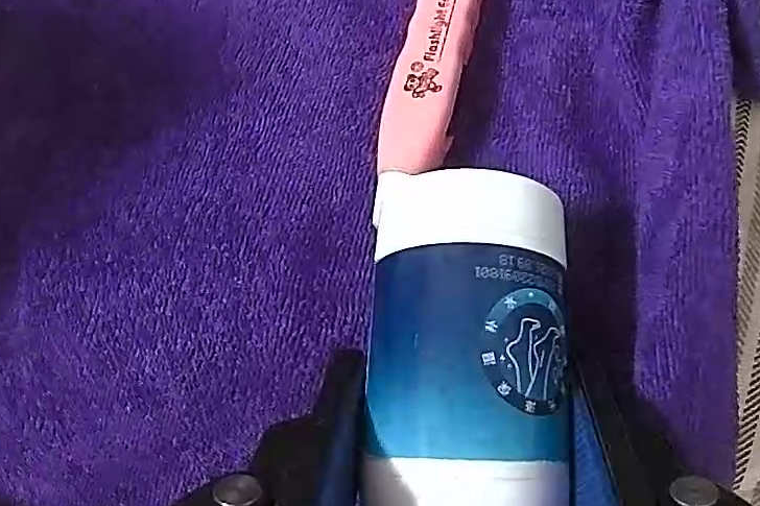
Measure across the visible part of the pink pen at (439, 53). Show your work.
Actual size ≈ 1.6 cm
Opposite edges: (403, 44), (467, 60)
Apparent size = √((467 − 403)² + (60 − 44)²) = 66 px
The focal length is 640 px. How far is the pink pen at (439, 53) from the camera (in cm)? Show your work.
Depth = focal length × actual size ÷ apparent size = 640 × 1.6 ÷ 66 = 15.5 cm
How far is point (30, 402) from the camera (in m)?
0.124
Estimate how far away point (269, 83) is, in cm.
16.0
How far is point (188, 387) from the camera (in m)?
0.128
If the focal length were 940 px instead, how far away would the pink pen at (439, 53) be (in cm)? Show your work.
Depth = focal length × actual size ÷ apparent size = 940 × 1.6 ÷ 66 = 22.8 cm
